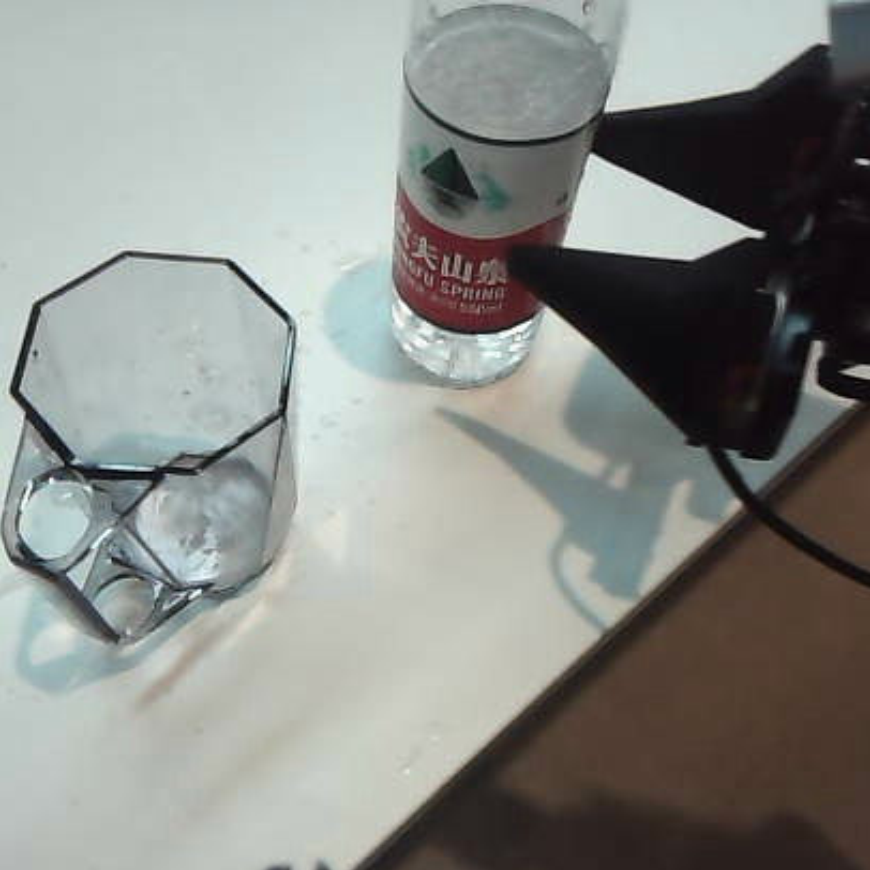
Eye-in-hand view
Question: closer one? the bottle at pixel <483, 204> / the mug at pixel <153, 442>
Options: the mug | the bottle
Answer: the bottle

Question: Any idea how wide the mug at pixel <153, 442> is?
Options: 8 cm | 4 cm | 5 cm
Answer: 8 cm

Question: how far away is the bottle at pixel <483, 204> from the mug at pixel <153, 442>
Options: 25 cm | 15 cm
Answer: 15 cm

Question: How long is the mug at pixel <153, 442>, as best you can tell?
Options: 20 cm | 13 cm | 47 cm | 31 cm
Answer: 13 cm

